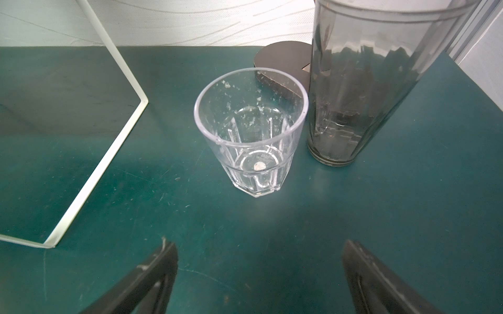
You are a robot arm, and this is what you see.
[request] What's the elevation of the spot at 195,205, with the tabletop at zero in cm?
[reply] 0.0 centimetres
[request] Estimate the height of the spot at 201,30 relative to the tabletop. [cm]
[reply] 2.8 centimetres
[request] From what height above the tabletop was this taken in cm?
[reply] 17.3 centimetres
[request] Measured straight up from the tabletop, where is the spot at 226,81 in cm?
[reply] 8.9 centimetres
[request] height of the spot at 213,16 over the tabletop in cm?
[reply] 5.1 centimetres
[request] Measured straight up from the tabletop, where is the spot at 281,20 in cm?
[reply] 4.2 centimetres
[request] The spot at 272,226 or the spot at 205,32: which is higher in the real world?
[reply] the spot at 205,32
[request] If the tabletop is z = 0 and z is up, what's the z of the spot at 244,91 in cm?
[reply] 7.6 centimetres
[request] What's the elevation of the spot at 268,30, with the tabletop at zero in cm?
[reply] 2.6 centimetres
